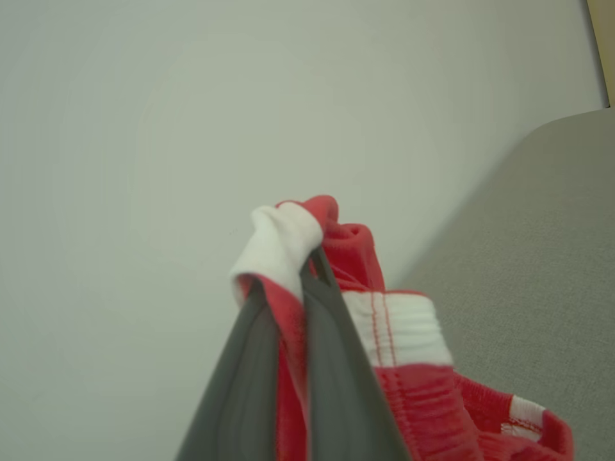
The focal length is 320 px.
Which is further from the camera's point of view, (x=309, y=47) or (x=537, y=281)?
(x=309, y=47)

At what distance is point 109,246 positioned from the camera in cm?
36.1

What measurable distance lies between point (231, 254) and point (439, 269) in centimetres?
29.0

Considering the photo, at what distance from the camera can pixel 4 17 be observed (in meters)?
0.265

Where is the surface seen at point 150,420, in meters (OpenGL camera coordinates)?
(-0.228, -0.279, -0.441)

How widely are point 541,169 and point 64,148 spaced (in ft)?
2.250

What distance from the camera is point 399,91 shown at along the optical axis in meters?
0.559

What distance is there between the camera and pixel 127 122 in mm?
344

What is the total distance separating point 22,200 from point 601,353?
1.893ft

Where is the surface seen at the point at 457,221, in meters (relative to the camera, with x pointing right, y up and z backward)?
(0.238, 0.014, -0.526)

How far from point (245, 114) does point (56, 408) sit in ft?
1.478

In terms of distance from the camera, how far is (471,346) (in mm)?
344

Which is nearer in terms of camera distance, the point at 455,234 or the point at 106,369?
the point at 106,369

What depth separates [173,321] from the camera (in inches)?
16.77

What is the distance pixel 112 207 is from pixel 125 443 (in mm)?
343

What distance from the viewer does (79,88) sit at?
1.024 ft

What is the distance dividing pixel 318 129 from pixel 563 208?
1.153 feet

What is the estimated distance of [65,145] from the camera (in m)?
0.316

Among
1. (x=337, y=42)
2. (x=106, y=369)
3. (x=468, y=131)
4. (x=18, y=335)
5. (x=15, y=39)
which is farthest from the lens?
(x=468, y=131)

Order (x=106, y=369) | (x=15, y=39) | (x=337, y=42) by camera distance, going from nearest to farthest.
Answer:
1. (x=15, y=39)
2. (x=106, y=369)
3. (x=337, y=42)

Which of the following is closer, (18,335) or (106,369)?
(18,335)

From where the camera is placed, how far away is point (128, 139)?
34.9cm

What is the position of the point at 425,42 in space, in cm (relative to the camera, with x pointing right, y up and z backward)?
(20.6, 32.9, -56.8)
